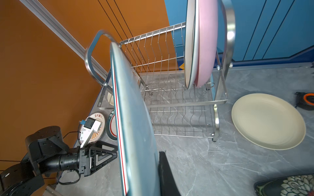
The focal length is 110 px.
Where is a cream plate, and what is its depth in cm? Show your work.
Position in the image: (268, 121)
Endpoints: (259, 146), (277, 97)
Size in pixels = sqrt((277 - 259)^2 + (146 - 97)^2) = 52 px
Physical size ≈ 19.0 cm
Distance = focal length * physical size / size in pixels = 110 * 19.0 / 52 = 40.2 cm
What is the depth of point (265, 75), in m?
0.493
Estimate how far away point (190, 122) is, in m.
0.508
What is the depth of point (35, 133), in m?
0.302
